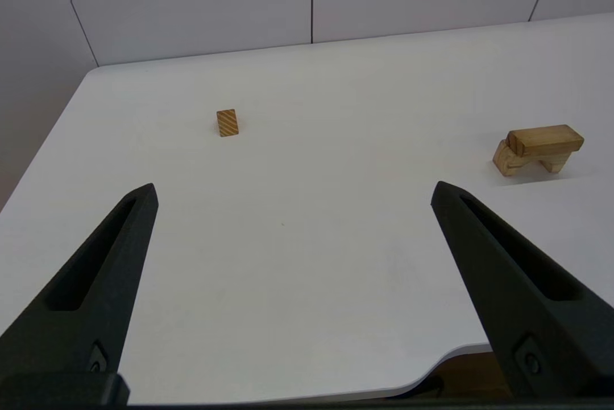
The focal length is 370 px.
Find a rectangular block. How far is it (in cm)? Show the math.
Position in the image: (554, 140)
Edges: (543, 127), (546, 155)
Span in pixels = √((546 − 543)² + (155 − 127)²) = 28 px
Real span ≈ 3.0 cm
Depth = focal length × real span / span in pixels = 370 × 3.0 / 28 = 39.6 cm
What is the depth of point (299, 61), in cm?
62.2
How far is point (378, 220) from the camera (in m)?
0.370
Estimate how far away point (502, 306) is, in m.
0.087
